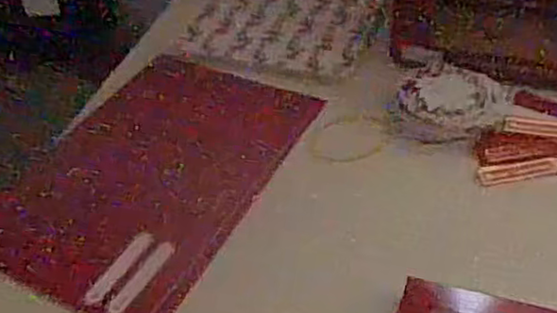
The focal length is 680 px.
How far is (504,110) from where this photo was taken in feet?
1.767

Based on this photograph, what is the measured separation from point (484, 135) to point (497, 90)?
0.135ft

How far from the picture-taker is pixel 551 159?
1.653 ft

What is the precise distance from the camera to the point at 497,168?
1.647ft

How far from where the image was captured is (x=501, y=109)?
1.764 feet

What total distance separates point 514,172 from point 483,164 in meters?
0.022

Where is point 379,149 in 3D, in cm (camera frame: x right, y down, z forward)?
(8.0, -0.6, 53.8)

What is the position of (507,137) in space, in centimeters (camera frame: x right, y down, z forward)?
(17.8, -1.5, 52.8)

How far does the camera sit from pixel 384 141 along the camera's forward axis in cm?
54.2

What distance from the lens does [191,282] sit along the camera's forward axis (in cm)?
45.6

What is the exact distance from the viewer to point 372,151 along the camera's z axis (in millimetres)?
538

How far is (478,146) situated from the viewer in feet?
1.707

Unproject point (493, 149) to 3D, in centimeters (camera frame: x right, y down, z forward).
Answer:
(16.4, -0.5, 51.7)

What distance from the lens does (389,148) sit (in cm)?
53.8
